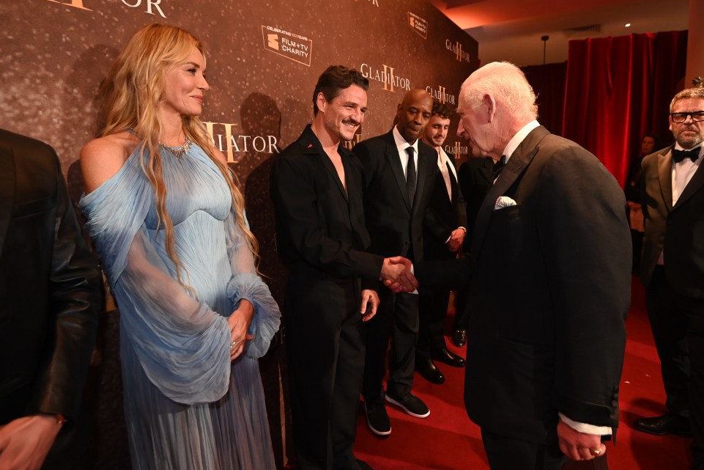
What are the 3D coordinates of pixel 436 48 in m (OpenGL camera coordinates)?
(0.90, 1.99, -4.66)

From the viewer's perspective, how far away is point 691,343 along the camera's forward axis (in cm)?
234

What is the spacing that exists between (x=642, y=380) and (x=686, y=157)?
1.93 m

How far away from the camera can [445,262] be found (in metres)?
1.90

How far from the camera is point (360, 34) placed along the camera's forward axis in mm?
3171

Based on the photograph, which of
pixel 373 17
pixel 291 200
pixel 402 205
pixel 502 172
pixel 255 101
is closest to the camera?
pixel 502 172

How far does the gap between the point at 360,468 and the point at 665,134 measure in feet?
28.0

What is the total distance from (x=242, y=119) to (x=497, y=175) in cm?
133

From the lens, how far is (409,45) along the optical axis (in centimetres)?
401

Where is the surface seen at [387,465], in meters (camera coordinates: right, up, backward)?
(0.20, -1.31, -2.45)

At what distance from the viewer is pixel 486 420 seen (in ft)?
4.43

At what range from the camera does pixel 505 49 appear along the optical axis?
8.85m

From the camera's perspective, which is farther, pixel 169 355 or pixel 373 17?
pixel 373 17

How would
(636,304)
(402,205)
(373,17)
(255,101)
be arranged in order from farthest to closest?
1. (636,304)
2. (373,17)
3. (402,205)
4. (255,101)

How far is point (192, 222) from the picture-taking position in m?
1.48

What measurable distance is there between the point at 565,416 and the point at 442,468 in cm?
150

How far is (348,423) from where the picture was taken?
2.19 m

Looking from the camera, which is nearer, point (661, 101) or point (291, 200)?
point (291, 200)

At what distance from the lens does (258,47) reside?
2.26 metres

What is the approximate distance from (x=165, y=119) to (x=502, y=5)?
574 centimetres

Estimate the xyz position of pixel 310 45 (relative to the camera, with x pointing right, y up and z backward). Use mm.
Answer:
(-250, 1152, -2661)

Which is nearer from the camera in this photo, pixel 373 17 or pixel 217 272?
pixel 217 272

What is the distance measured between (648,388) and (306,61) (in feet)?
11.4
